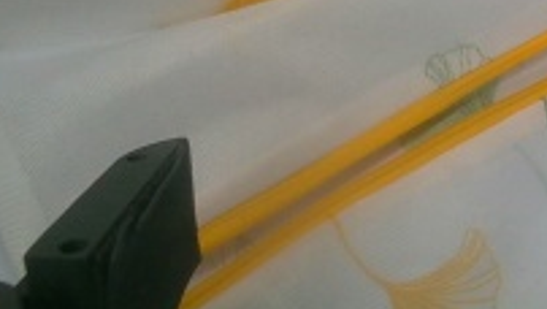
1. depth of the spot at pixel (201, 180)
6.1 in, roughly.
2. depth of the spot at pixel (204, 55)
6.3 in, roughly.
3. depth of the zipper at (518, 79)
7.3 in, roughly.
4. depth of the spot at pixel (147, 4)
6.5 in, roughly.
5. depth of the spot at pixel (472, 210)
6.8 in, roughly.
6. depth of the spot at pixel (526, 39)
7.4 in, roughly.
